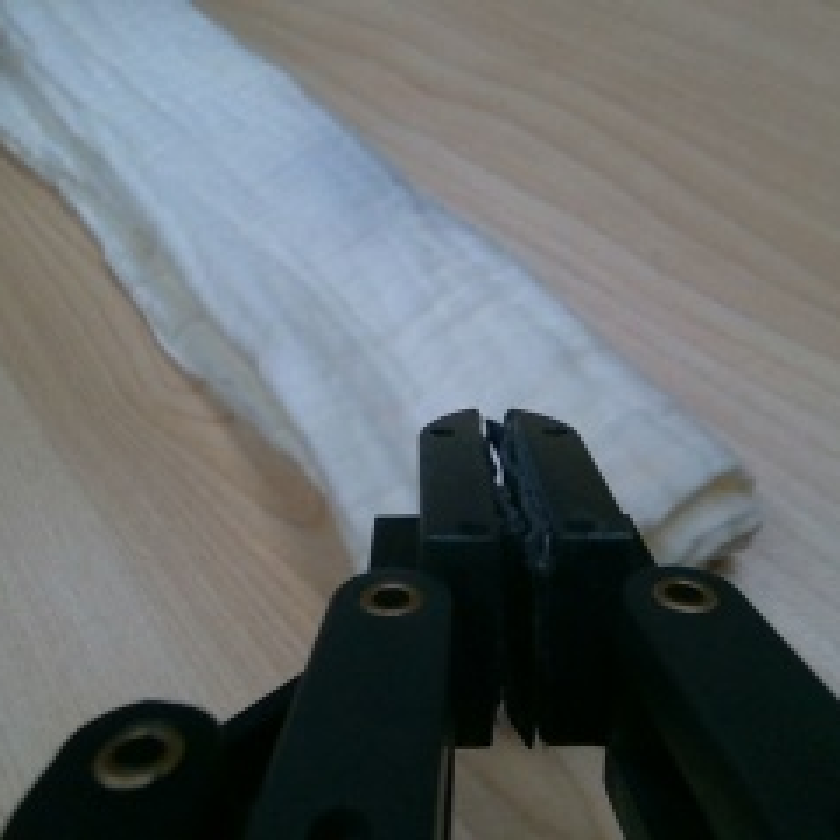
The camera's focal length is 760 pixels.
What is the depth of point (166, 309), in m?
0.194
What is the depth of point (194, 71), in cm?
22.4
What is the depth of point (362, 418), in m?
0.144
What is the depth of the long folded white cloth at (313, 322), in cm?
17.9
